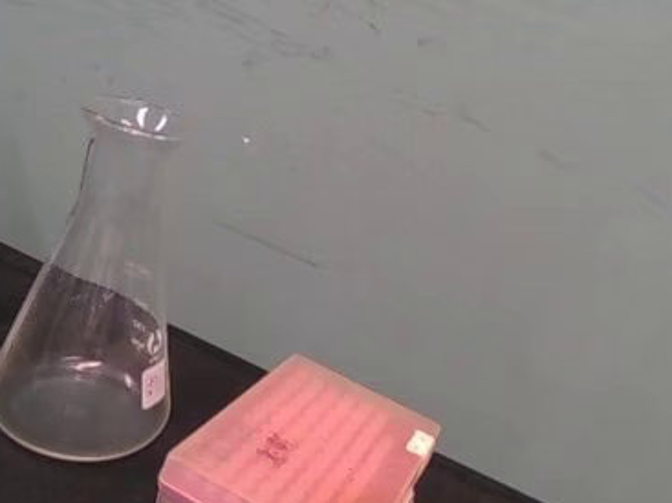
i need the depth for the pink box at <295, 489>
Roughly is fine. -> Maybe 27 centimeters.
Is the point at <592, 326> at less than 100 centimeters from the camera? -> Yes
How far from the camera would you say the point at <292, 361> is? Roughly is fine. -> It's about 35 centimeters away.
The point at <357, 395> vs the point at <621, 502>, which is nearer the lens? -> The nearer one is the point at <357, 395>.
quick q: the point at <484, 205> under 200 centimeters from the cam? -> Yes
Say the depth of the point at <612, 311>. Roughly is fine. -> About 63 centimeters.
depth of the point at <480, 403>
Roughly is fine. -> 69 centimeters, roughly.
